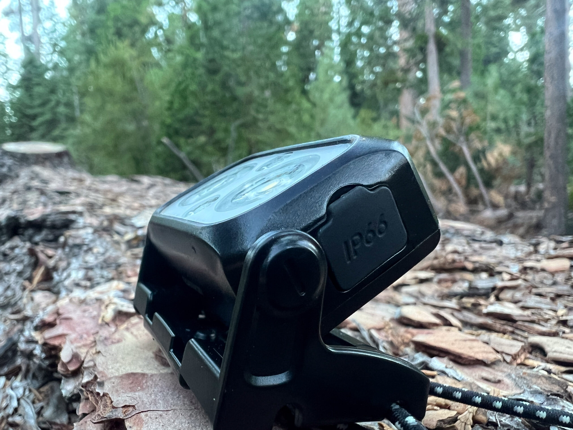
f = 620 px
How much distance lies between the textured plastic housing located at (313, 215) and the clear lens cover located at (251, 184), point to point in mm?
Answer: 34 millimeters
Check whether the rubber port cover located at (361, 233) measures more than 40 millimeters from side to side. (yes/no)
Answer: no
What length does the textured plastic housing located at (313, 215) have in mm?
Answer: 73 millimeters
